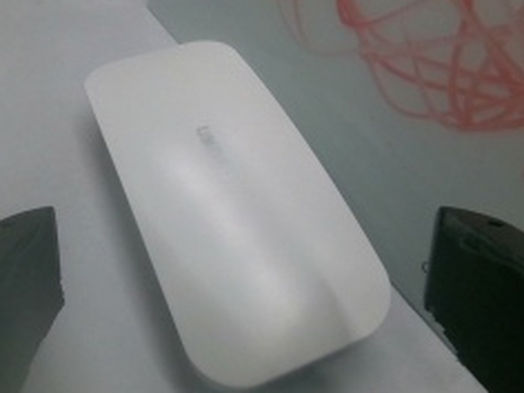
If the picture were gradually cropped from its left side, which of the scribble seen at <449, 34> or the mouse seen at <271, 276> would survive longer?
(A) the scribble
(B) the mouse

(A) the scribble

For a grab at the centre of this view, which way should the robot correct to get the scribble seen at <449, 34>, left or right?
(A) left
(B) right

(B) right

